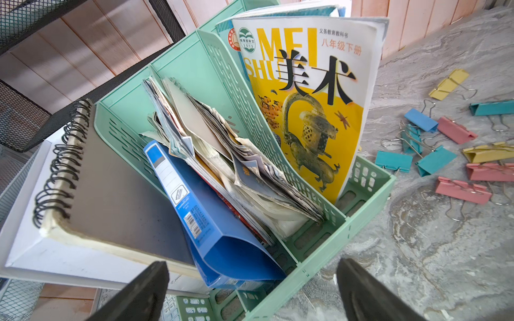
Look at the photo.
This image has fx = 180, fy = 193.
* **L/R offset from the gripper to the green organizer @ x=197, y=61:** 82 mm left.
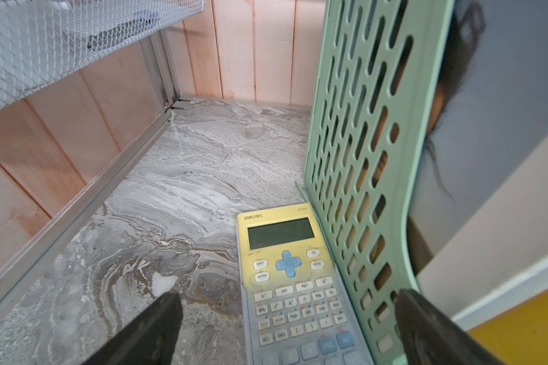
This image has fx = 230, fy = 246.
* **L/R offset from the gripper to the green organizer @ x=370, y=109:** 46 mm right.
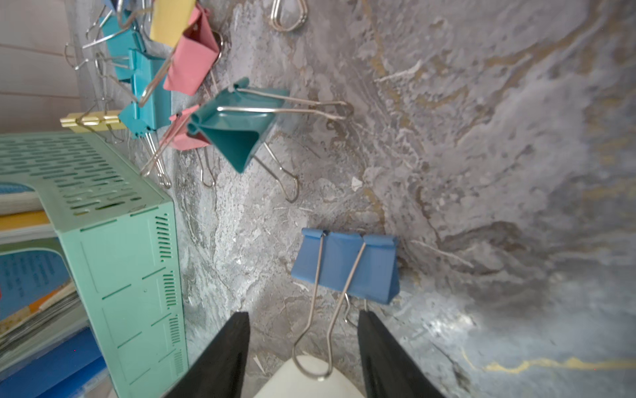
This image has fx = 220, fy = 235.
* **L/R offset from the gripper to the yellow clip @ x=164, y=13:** 91 mm left.
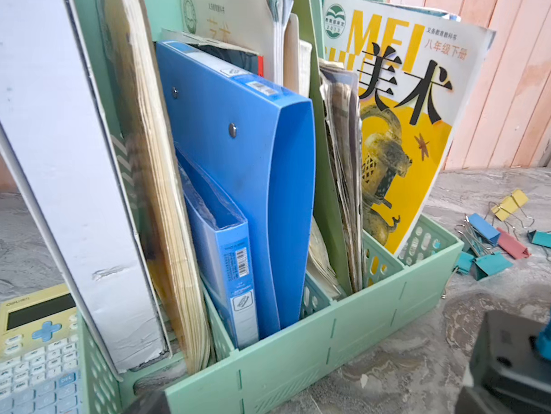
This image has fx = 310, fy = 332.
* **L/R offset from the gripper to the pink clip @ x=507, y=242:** 283 mm right.
